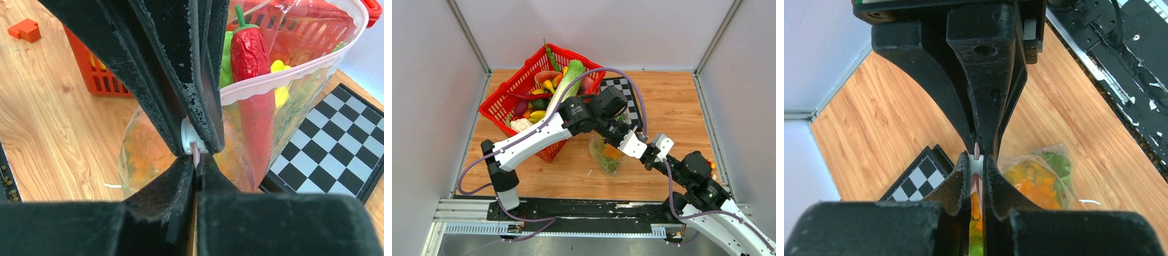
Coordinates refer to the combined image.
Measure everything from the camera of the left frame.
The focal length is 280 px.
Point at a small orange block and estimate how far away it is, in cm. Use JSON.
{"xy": [26, 28], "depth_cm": 53.8}
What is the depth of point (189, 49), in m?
0.08
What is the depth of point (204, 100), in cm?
9.3
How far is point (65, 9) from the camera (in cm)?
7.0
